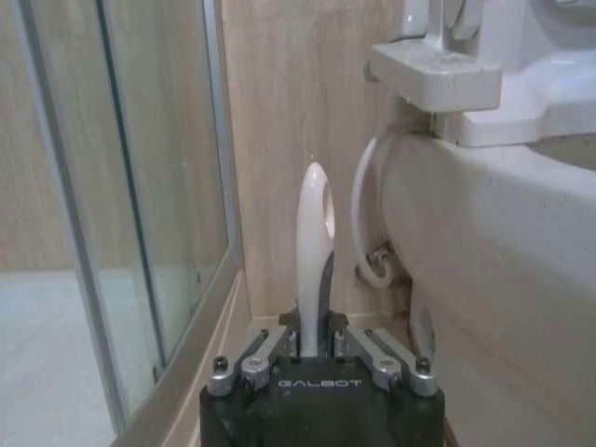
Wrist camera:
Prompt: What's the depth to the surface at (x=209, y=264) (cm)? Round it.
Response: 70 centimetres

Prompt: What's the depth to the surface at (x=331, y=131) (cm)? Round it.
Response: 68 centimetres

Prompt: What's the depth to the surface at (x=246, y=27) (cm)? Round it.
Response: 66 centimetres

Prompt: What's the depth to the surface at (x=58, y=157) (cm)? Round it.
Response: 31 centimetres

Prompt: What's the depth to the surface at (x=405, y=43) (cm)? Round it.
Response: 49 centimetres

